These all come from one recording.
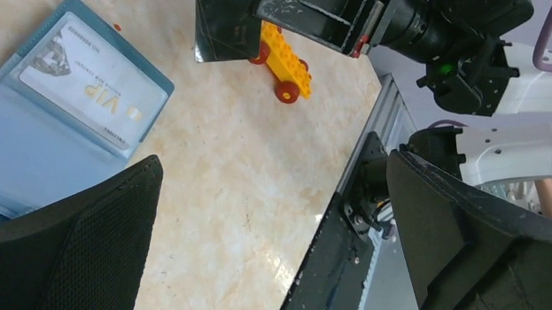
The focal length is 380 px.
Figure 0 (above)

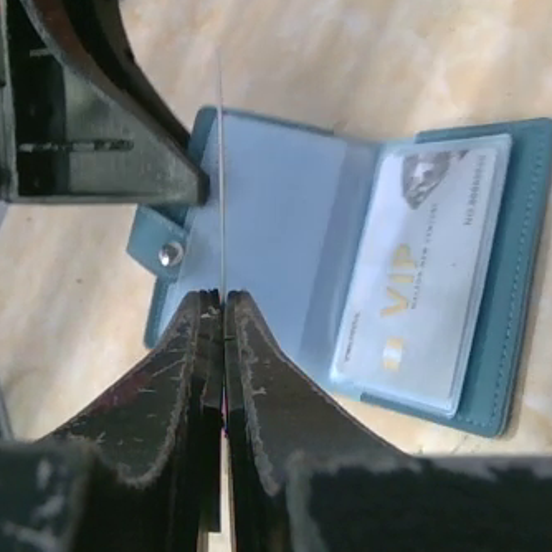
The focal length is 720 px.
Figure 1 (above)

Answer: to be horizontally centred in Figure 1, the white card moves left.
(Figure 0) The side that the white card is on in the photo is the left.
